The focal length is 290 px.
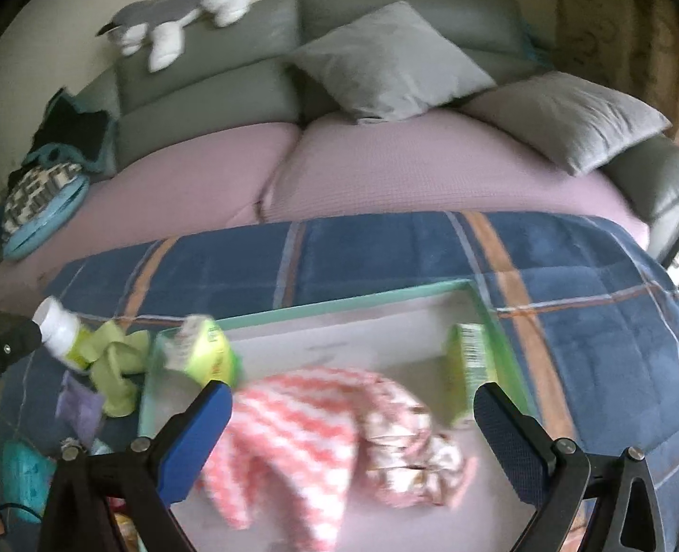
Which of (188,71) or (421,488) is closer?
(421,488)

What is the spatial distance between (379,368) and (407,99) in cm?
59.4

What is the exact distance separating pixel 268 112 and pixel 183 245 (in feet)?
2.005

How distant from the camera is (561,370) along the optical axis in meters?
0.184

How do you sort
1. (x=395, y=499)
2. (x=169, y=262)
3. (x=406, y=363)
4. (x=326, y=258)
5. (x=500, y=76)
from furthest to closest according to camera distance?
(x=500, y=76), (x=169, y=262), (x=326, y=258), (x=406, y=363), (x=395, y=499)

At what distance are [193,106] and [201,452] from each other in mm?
1005

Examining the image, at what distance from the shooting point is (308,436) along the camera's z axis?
15.3 cm

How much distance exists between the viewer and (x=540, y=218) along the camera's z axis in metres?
0.322

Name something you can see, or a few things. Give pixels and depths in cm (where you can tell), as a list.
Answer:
- green-rimmed white tray (355, 305): 23.7 cm
- plush toy (179, 14)
- blue plaid blanket (582, 266): 25.1 cm
- green box (471, 351): 16.8 cm
- pink-and-white striped cloth (293, 418): 15.9 cm
- tissue pack (202, 342): 18.5 cm

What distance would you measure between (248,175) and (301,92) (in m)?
0.430

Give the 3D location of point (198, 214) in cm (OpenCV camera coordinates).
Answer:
(-24.0, -10.7, 44.9)

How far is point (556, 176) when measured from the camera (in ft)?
1.296

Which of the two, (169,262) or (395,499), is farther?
(169,262)

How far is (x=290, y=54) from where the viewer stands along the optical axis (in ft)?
2.135

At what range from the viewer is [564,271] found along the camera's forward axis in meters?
0.252

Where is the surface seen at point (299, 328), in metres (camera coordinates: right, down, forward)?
(-0.034, 0.046, 0.249)

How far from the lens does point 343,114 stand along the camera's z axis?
2.258ft

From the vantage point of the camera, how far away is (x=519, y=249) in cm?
28.6
